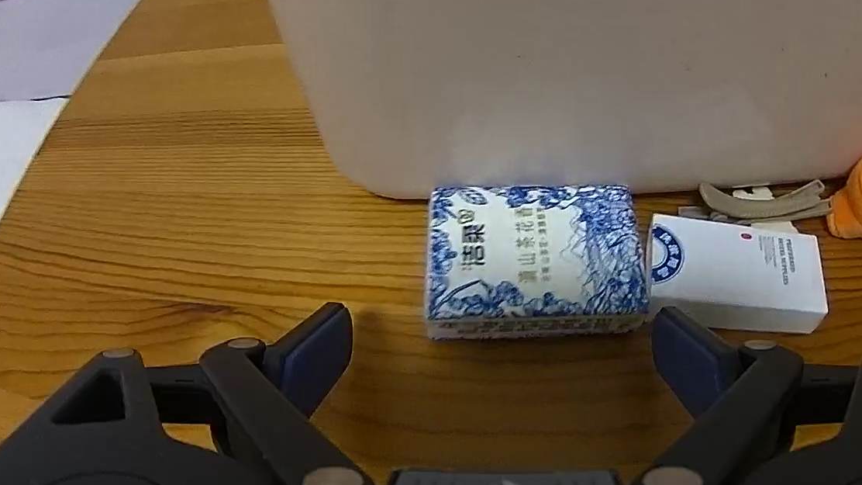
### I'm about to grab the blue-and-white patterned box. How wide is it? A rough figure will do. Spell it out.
Sixty-three millimetres.

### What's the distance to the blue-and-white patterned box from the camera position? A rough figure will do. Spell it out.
One hundred sixty-five millimetres.

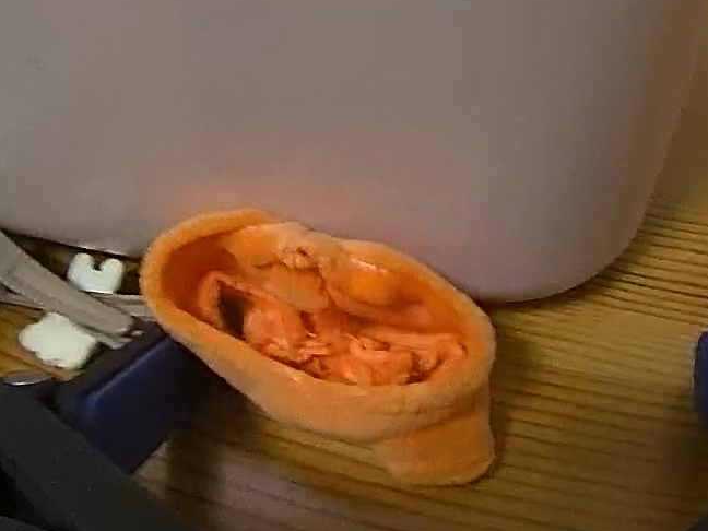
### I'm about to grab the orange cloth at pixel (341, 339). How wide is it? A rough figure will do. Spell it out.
Thirty-three millimetres.

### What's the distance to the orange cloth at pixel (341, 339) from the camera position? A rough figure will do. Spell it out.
One hundred thirty-five millimetres.

